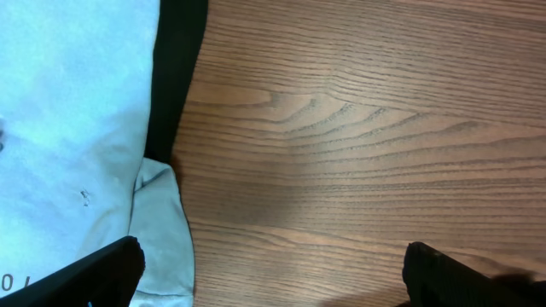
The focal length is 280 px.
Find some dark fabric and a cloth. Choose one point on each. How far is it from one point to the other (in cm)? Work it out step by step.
Dark fabric: pixel (182, 13), depth ≈ 21.9 cm
Cloth: pixel (77, 200), depth ≈ 22.2 cm
Offset across the image ≈ 17.3 cm
Depth offset = 22.2 - 21.9 = 0.3 cm
Distance = √(offset across the image² + depth offset²) = √(17.3² + 0.3²) = 17.3 cm
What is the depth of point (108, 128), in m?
0.223
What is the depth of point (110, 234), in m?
0.226
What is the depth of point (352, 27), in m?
0.236
